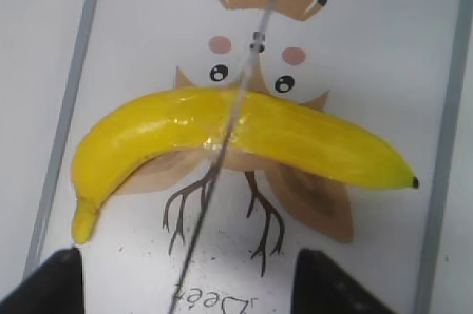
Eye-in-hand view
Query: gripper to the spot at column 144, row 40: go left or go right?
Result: left
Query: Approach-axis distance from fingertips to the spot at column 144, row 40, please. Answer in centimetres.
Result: 21.8 centimetres forward.
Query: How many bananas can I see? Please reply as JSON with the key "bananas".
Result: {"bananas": 1}
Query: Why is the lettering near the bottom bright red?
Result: The lettering isn't red; it is black.
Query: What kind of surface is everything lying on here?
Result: A white surface with a cartoon deer
